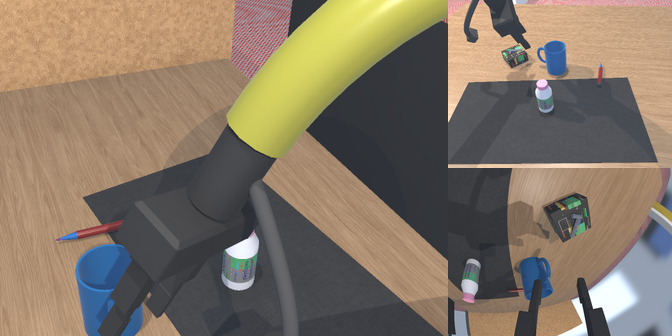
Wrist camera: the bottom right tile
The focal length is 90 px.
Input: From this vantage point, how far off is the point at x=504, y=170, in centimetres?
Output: That's 8 centimetres.
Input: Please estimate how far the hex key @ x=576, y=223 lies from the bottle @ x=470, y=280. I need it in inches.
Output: About 10 inches.
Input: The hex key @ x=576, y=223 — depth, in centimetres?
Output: Its depth is about 17 centimetres.
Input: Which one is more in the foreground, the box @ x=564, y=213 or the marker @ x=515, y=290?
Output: The box sits closer.
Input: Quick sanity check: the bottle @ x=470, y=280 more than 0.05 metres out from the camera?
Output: Yes
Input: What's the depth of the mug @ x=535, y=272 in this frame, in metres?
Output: Depth: 0.21 metres.
